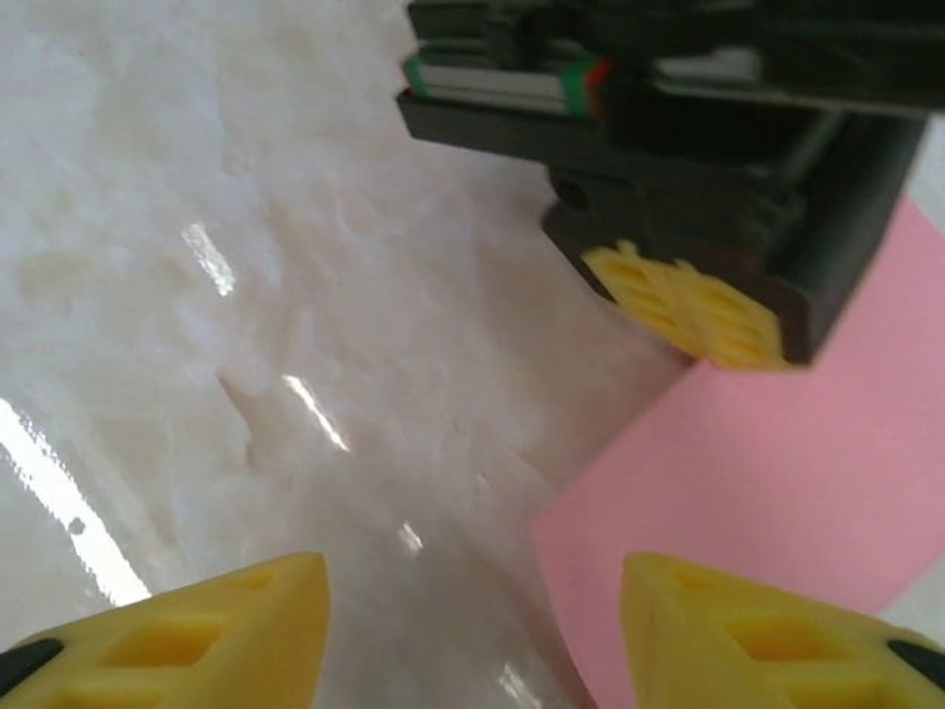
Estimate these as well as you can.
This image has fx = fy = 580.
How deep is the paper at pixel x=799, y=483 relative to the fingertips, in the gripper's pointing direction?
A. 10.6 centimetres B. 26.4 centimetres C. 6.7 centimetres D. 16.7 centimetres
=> C.
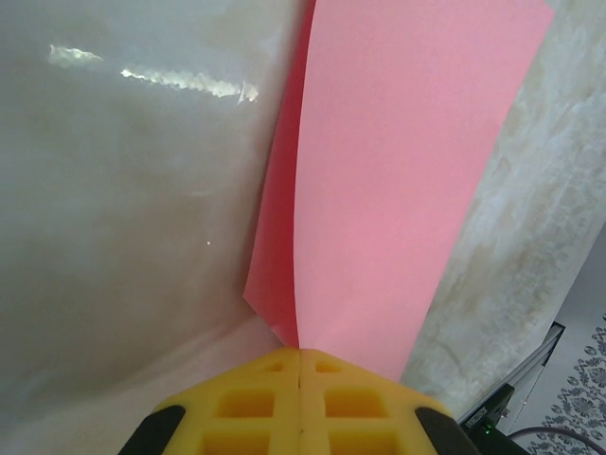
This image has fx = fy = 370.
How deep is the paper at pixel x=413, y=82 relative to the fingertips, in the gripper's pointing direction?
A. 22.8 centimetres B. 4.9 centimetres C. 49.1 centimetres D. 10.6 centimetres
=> B.
